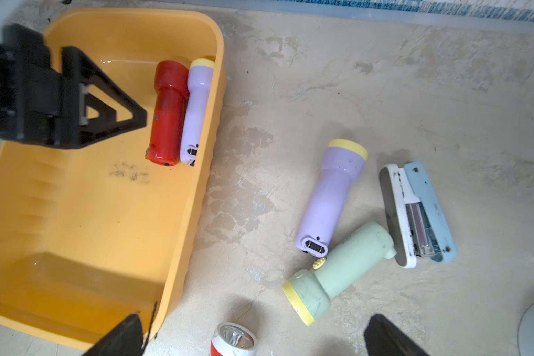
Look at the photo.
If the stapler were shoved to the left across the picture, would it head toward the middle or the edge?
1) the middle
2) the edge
1
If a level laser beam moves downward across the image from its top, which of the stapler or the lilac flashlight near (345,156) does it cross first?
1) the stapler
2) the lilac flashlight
2
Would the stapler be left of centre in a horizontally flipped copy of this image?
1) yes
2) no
1
